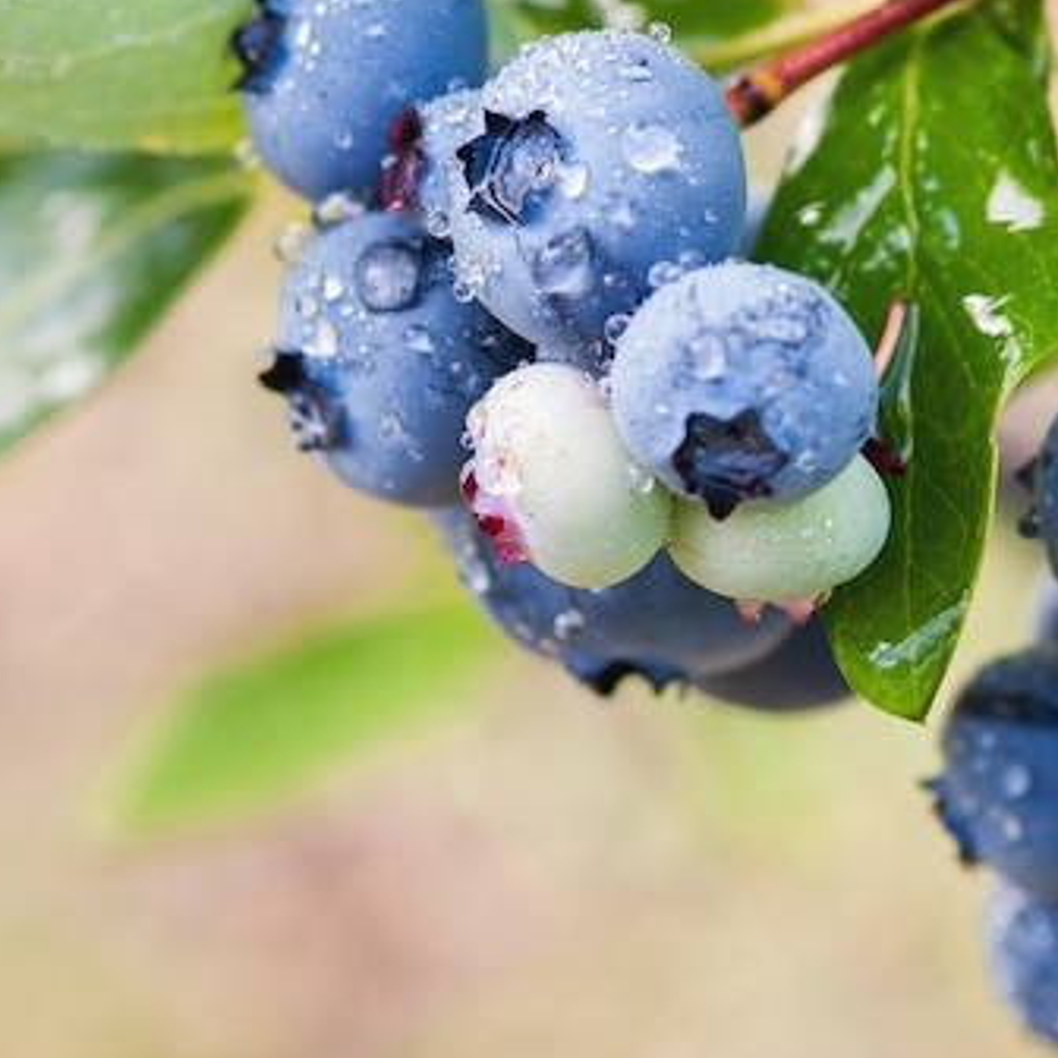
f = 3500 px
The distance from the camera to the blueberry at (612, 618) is 18.8 cm.
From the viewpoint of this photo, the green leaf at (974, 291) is 18.0 cm away.
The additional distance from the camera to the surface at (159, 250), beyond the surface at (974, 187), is 5.0 cm.
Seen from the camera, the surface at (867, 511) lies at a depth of 17.0 cm.
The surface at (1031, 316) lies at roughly 17.7 cm from the camera.
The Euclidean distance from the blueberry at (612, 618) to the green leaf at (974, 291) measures 2.7 cm.
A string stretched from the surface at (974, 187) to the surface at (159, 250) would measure 7.3 cm.
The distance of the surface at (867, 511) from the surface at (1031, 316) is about 1.4 cm.
